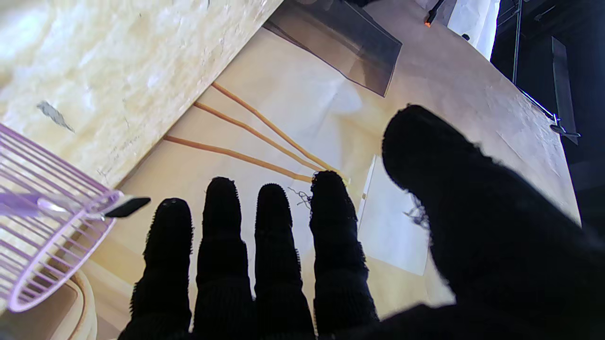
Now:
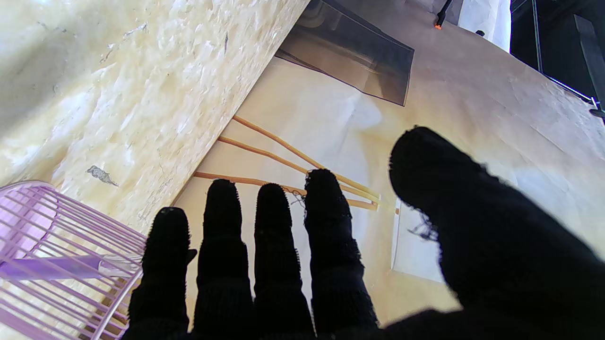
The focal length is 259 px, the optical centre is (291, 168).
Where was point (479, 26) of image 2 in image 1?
[466, 31]
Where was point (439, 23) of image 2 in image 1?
[429, 21]
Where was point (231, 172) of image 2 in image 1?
[205, 139]
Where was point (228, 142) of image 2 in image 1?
[204, 109]
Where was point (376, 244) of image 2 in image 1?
hidden
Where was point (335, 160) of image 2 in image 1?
[311, 141]
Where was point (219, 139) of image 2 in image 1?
[195, 104]
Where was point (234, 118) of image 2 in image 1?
[213, 85]
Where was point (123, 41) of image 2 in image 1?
out of view
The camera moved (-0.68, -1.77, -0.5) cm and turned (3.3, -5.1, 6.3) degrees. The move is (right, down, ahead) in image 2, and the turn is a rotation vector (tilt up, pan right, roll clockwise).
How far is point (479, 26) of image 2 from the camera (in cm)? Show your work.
Same point in image 1: (466, 31)
Lens distortion: small
With the camera's turn undone = (466, 31) rotated by (-3.3, 5.1, -6.3) degrees = (479, 22)
Disparity in y = 22 - 26 = -4 px, too small to triangulate
Depth by eye ≈ 109.4 cm
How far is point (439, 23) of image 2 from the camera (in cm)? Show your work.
Same point in image 1: (429, 21)
Lens distortion: small
With the camera's turn undone = (429, 21) rotated by (-3.3, 5.1, -6.3) degrees = (438, 18)
Disparity in y = 18 - 23 = -5 px, too small to triangulate
Depth by eye ≈ 93.6 cm
